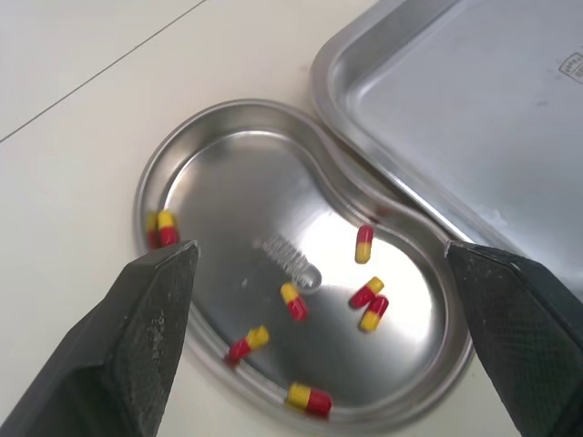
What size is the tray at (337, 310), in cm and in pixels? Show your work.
True size ≈ 18.4 cm
Endpoints: (154, 155), (441, 398)
Size in pixels = √((441 - 154)² + (398 - 155)²) = 376 px
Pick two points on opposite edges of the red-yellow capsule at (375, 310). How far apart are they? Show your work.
True size ≈ 1.9 cm
Endpoints: (365, 331), (383, 296)
Size in pixels = √((383 - 365)² + (331 - 296)²) = 39 px
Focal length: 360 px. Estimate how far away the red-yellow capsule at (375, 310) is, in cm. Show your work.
Depth = focal length × true size / size in pixels = 360 × 1.9 / 39 = 17.5 cm
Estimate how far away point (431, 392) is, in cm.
14.9
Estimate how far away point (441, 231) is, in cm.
17.3
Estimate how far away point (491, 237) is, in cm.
17.9
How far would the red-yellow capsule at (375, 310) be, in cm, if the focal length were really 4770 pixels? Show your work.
Depth = focal length × true size / size in pixels = 4770 × 1.9 / 39 = 232.4 cm
